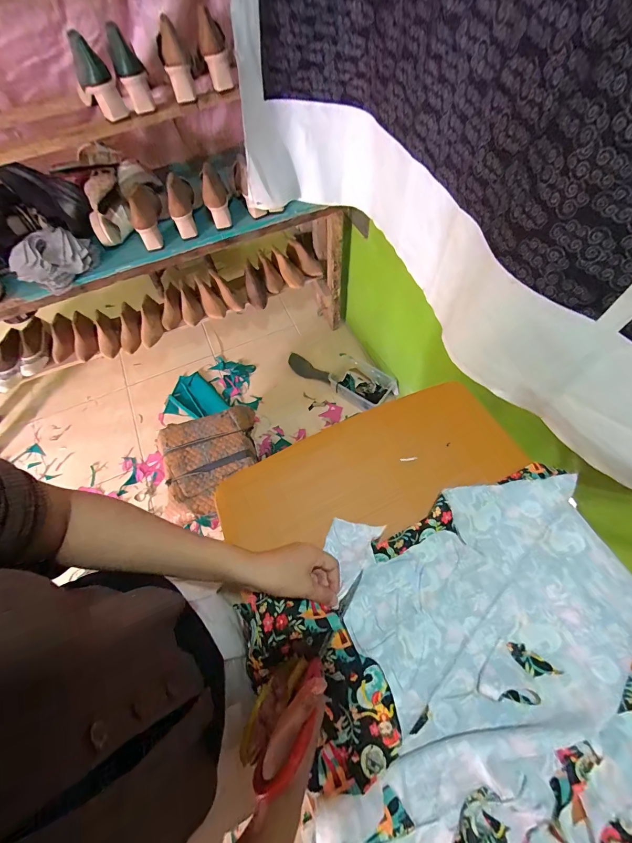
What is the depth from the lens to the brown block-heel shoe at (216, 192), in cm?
93.1
